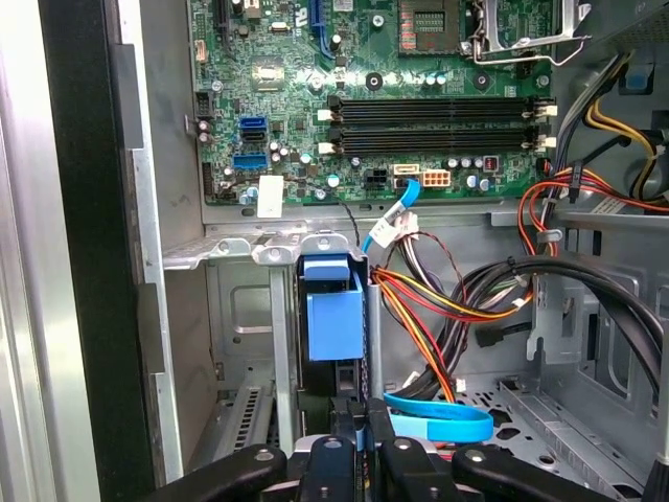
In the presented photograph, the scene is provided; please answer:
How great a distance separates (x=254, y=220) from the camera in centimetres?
29.4

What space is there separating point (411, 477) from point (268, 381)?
0.233 metres

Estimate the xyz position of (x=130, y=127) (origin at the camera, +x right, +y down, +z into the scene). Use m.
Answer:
(-0.066, -0.042, 0.131)

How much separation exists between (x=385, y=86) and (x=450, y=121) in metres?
0.051

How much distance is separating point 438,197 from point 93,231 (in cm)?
22.5

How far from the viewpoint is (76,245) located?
130 mm

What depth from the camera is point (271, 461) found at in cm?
9.8

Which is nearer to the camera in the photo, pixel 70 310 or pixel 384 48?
pixel 384 48

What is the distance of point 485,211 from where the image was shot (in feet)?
1.005

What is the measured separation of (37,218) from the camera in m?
0.295

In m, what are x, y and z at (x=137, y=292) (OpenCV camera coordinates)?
(-0.066, 0.012, 0.137)

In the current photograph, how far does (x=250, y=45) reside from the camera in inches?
10.70

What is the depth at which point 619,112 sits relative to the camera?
0.992 ft

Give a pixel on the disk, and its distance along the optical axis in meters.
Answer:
(332, 319), 0.155 meters

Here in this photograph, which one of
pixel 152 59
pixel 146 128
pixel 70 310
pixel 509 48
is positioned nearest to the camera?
pixel 146 128

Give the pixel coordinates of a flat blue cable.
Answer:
(444, 419)

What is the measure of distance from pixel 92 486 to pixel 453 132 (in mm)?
386

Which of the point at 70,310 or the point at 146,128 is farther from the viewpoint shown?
the point at 70,310

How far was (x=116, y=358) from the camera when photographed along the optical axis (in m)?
0.136
